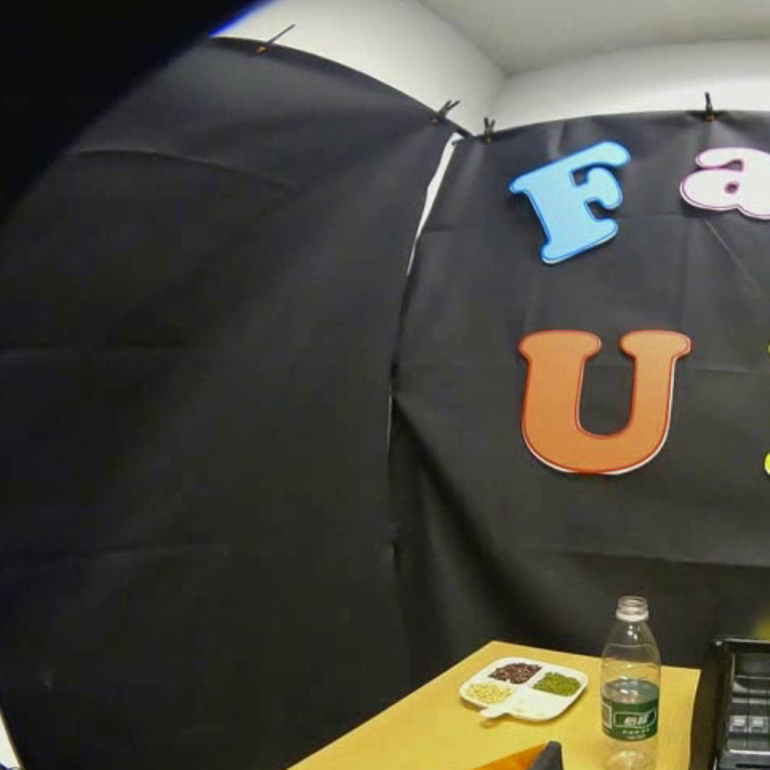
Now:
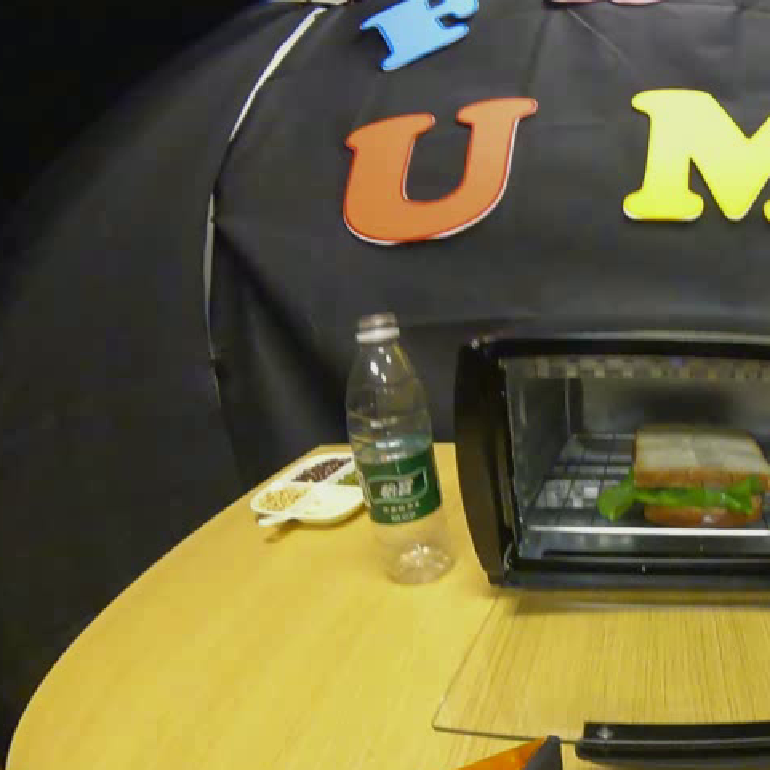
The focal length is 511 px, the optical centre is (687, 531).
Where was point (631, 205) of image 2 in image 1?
out of view
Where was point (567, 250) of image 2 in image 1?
[718, 499]
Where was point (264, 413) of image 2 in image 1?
[436, 597]
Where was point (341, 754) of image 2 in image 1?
out of view
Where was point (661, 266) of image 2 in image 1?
out of view
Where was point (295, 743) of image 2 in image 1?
out of view
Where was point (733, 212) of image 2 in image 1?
out of view
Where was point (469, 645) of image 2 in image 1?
out of view
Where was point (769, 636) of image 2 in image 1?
out of view
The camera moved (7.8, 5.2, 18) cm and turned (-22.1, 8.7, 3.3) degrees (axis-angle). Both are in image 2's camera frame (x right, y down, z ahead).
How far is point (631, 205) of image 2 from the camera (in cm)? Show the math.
Match in image 1: out of view, so can't triangulate
Depth ≈ 54.5 cm
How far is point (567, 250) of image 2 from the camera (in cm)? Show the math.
Match in image 1: (718, 499)
Lens distortion: too large to triangulate
Depth ≈ 56.8 cm
